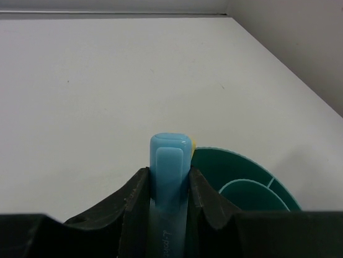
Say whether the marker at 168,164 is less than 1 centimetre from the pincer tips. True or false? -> False.
